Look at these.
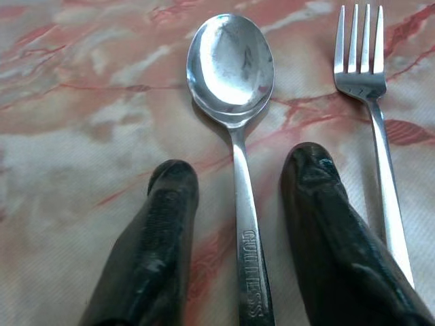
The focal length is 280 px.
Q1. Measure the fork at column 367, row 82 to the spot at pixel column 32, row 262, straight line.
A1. 16.5 centimeters

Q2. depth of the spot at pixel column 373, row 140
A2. 11.4 centimeters

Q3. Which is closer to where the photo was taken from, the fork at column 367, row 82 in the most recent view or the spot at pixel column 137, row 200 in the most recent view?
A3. the spot at pixel column 137, row 200 in the most recent view

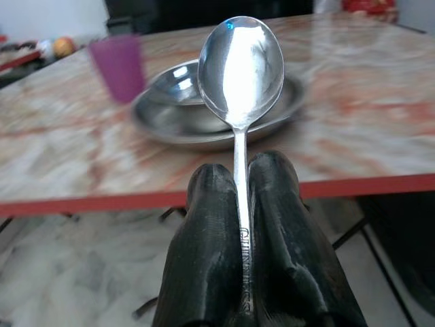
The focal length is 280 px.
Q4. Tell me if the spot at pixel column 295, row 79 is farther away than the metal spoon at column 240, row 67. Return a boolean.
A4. true

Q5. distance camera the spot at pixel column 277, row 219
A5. 6.4 centimeters

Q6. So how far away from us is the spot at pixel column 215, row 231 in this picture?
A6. 6.2 centimeters

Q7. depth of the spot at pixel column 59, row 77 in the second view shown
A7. 66.8 centimeters

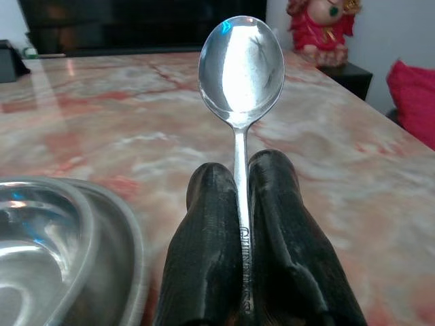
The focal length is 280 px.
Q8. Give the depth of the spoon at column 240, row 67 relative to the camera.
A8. 13.1 centimeters

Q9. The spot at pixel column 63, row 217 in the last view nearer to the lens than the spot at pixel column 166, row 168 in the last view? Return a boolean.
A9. true

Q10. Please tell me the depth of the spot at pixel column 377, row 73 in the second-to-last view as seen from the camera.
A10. 42.1 centimeters

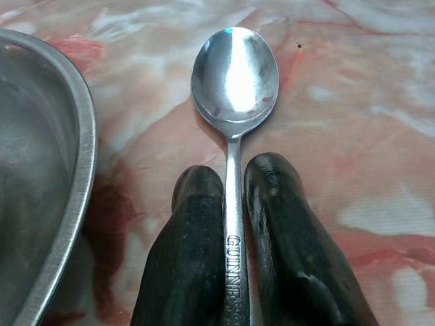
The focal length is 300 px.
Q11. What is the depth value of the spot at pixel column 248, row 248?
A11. 10.2 centimeters

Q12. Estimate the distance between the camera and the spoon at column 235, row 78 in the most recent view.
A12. 13.4 centimeters

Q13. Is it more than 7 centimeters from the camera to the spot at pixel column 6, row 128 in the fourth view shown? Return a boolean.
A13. true

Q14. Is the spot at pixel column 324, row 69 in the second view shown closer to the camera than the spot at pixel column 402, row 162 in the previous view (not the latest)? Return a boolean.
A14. false

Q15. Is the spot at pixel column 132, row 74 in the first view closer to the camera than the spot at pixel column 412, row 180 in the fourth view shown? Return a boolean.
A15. false

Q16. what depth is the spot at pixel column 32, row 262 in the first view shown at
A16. 10.3 centimeters

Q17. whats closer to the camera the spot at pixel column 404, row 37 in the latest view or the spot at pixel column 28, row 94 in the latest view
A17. the spot at pixel column 28, row 94 in the latest view

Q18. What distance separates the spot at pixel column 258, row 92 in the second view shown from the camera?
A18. 12.8 centimeters

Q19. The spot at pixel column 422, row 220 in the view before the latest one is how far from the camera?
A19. 21.7 centimeters

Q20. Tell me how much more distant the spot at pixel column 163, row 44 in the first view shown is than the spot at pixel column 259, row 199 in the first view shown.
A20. 5.4 centimeters

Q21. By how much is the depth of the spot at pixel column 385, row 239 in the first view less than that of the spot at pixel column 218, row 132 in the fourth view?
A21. 4.1 centimeters

